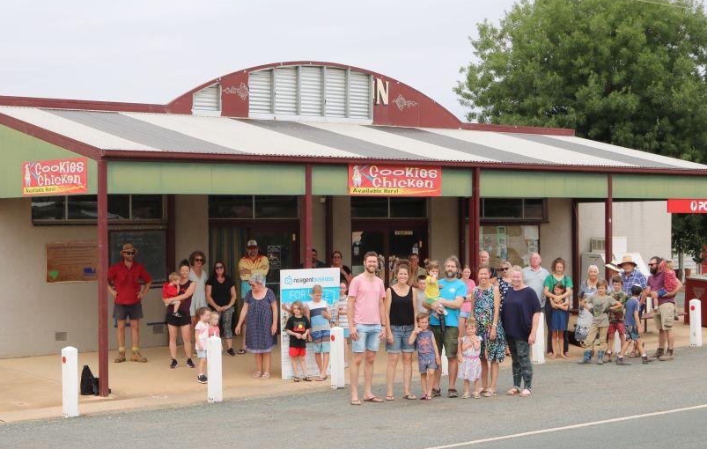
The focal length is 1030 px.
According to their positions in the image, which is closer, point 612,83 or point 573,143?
point 573,143

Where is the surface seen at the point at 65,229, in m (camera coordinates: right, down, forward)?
(-4.80, 0.08, 17.05)

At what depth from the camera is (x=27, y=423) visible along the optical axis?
1145 cm

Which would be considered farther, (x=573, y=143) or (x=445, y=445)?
(x=573, y=143)

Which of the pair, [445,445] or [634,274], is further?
[634,274]

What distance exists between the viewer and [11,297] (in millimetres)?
16581

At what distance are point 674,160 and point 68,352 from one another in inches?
582

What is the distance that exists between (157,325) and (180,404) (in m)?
5.40

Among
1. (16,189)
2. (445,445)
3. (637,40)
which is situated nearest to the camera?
(445,445)

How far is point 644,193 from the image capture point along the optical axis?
19.8m

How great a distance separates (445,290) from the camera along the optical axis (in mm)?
12402

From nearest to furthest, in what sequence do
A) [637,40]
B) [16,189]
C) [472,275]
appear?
[16,189] → [472,275] → [637,40]

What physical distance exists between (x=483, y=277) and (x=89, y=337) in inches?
306

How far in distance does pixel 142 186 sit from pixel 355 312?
3.47m

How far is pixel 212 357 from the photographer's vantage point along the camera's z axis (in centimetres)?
1276

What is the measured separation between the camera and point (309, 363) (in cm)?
1459

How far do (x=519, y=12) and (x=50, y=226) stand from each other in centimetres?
2439

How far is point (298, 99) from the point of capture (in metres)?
20.0

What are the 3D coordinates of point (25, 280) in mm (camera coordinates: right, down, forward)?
(-5371, 914, 16710)

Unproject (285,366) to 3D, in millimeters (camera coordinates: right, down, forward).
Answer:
(-955, 2004, 14419)

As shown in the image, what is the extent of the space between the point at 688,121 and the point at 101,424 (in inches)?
1004

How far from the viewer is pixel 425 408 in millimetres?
12082

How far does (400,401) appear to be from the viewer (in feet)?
41.7
